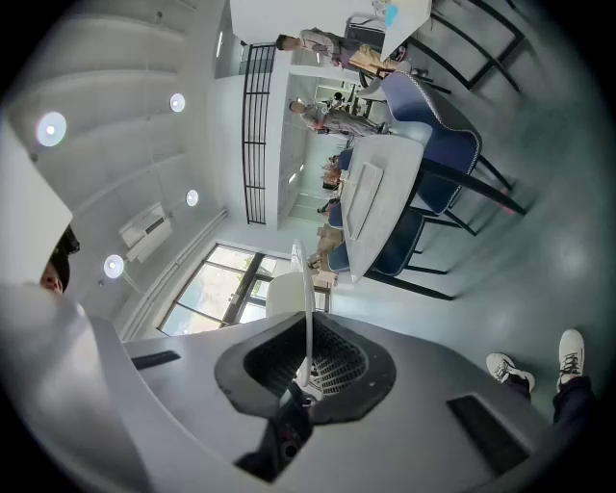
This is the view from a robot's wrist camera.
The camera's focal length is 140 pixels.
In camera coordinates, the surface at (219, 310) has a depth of 3.440 m.
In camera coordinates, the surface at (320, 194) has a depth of 7.454 m.
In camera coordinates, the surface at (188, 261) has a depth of 3.907 m.
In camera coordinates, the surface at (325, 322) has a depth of 0.089 m.
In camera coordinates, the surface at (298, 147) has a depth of 5.417 m.
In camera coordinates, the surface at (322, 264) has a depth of 3.981 m.
